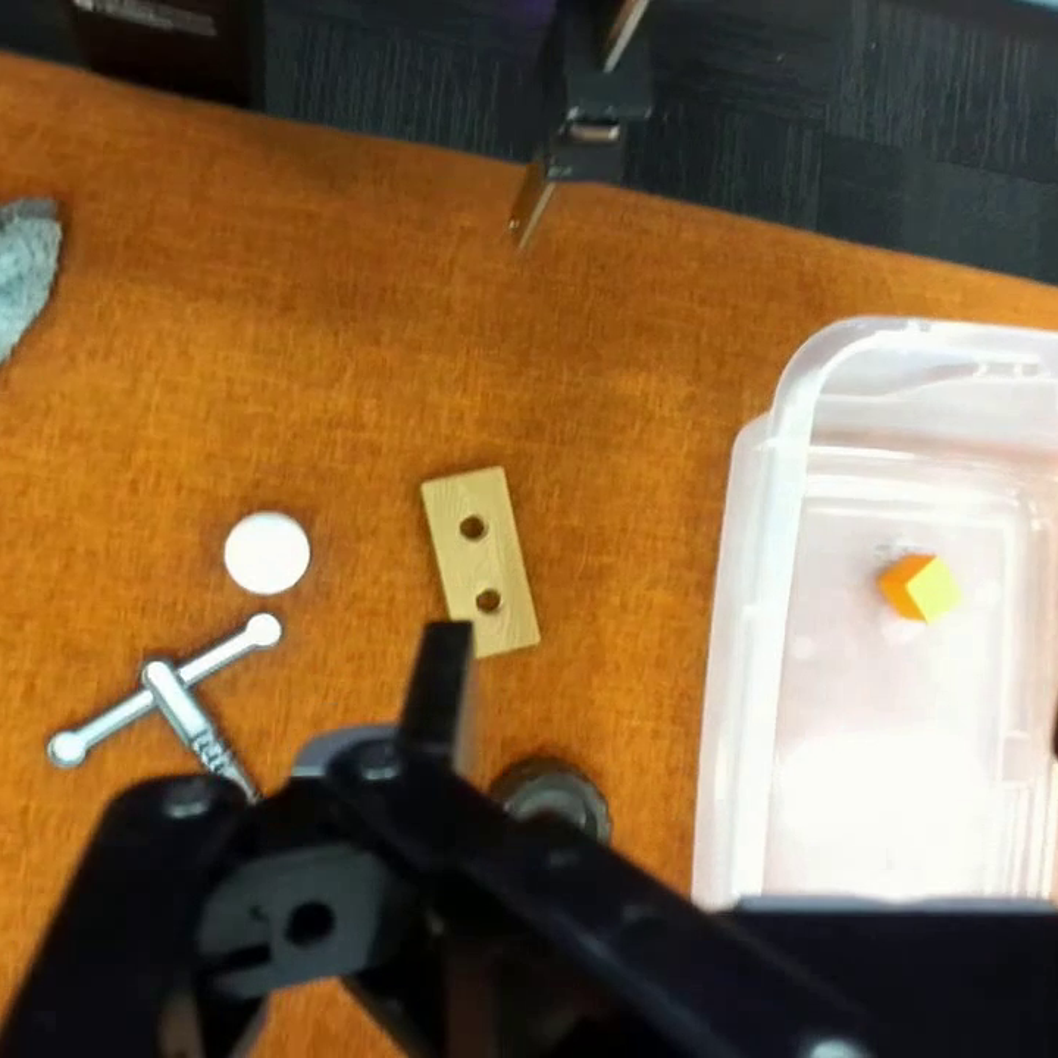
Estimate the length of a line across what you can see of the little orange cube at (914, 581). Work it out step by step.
True size ≈ 3.5 cm
Edges: (899, 559), (939, 619)
Apparent size = sqrt((939 - 899)^2 + (619 - 559)^2) = 72 px
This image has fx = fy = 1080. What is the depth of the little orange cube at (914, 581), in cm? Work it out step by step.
Distance = focal length * true size / apparent size = 1080 * 3.5 / 72 = 52.5 cm
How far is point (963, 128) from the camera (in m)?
1.096
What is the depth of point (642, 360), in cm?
53.7
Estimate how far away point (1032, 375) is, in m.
0.425
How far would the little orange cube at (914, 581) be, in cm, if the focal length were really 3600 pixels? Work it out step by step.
Distance = focal length * true size / apparent size = 3600 * 3.5 / 72 = 175.0 cm
